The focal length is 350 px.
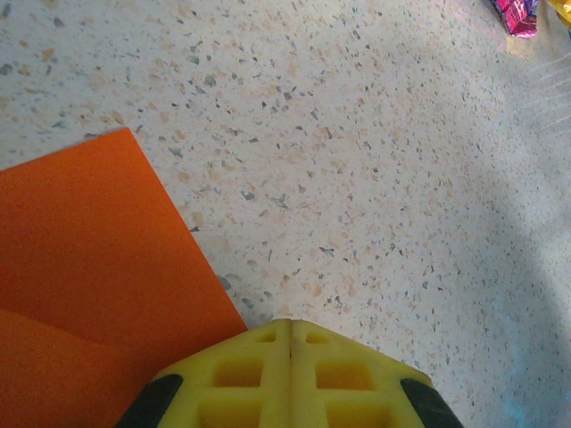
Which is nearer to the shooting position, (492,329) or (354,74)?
(354,74)

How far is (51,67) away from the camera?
0.250 feet

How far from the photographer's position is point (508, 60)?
283 millimetres

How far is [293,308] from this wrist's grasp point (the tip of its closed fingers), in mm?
13

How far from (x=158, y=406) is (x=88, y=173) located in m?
0.050

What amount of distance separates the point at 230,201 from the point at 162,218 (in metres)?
0.021

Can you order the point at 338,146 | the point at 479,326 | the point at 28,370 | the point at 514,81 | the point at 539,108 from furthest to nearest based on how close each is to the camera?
the point at 539,108
the point at 514,81
the point at 479,326
the point at 338,146
the point at 28,370

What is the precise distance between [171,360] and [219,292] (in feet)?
0.064

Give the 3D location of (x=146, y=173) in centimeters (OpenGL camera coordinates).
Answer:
(-3.4, 1.0, -8.4)

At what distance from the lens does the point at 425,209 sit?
161 millimetres

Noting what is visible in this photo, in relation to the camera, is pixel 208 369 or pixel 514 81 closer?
pixel 208 369

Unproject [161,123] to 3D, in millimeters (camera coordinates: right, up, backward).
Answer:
(-32, 23, -90)

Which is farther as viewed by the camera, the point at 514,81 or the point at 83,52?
the point at 514,81

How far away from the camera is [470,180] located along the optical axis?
19.7 cm

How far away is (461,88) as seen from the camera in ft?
0.698

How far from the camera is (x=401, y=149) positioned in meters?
0.157

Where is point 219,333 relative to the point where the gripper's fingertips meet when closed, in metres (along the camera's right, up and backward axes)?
(-0.018, 0.004, 0.005)

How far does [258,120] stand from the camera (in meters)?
0.110

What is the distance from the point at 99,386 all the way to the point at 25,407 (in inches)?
0.47

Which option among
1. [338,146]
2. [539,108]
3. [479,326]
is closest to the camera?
[338,146]

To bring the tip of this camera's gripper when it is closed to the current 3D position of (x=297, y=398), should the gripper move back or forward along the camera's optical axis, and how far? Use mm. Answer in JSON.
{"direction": "back", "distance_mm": 35}

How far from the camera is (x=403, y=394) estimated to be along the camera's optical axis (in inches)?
2.30

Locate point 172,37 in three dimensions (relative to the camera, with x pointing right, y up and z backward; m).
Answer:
(-0.031, 0.049, -0.096)

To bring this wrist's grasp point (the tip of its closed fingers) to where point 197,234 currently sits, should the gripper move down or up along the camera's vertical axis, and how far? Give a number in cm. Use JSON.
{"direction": "up", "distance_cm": 2.9}

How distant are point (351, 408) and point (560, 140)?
0.398 m

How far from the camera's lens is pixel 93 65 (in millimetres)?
82
